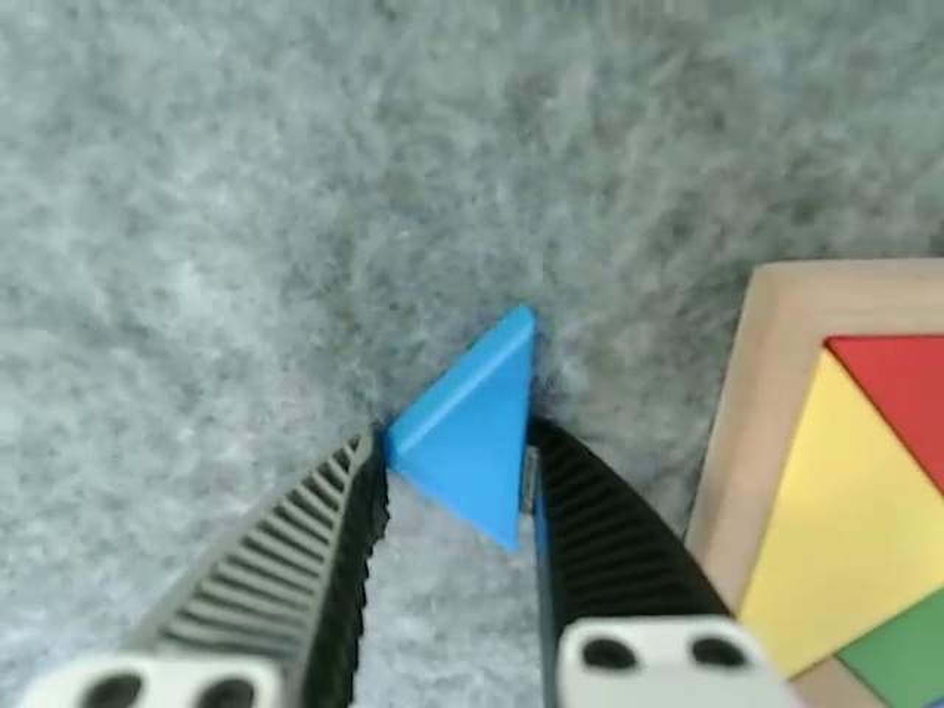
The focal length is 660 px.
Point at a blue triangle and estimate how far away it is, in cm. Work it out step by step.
Pixel: (468, 418)
Edge pixels: (395, 419), (526, 429)
Size in pixels = √((526 − 395)² + (429 − 419)²) = 131 px
True size ≈ 2.3 cm
Distance from the camera = focal length × true size ÷ size in pixels = 660 × 2.3 ÷ 131 = 11.6 cm
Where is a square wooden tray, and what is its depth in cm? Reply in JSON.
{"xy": [733, 412], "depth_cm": 11.5}
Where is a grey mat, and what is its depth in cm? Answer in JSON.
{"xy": [221, 179], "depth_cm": 9.6}
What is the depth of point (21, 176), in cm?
9.6
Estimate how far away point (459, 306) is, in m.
0.106
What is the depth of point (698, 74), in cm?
8.8
